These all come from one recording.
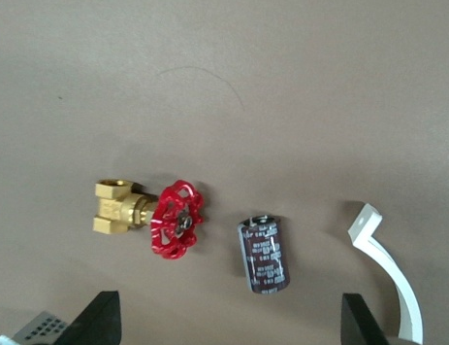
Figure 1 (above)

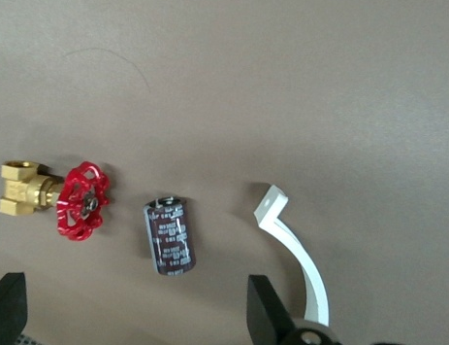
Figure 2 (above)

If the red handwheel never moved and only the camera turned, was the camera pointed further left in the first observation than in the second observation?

yes

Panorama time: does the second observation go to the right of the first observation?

yes

